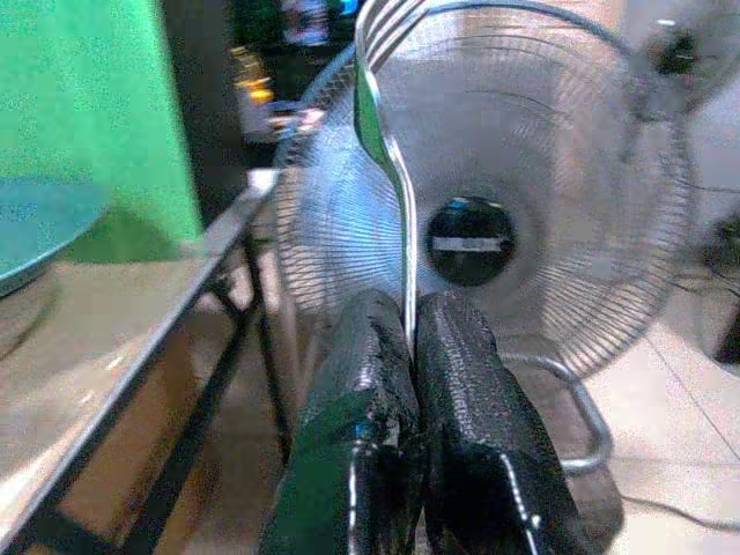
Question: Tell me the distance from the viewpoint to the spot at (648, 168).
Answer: roughly 15.8 inches

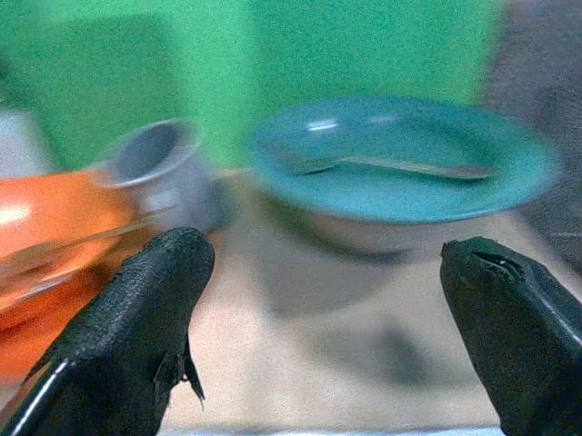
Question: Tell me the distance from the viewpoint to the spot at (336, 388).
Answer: roughly 8.3 inches

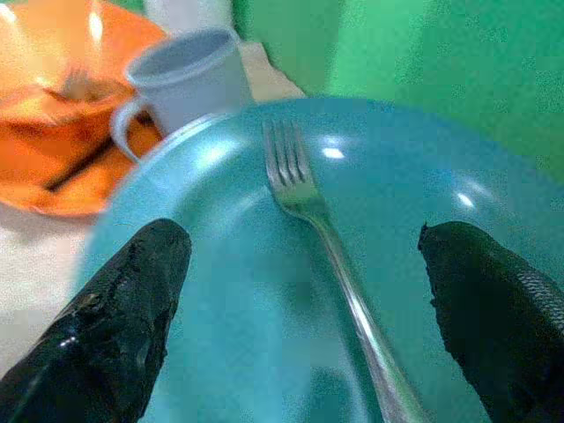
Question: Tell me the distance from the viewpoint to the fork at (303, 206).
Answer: roughly 7.4 inches

